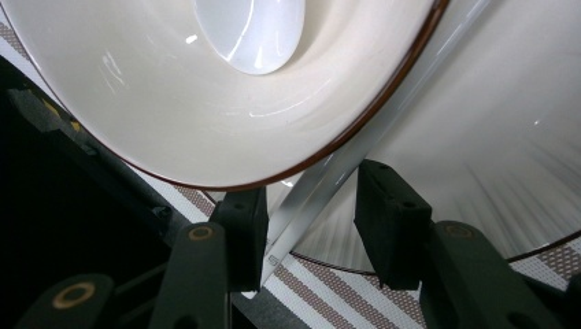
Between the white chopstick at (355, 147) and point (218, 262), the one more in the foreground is point (218, 262).
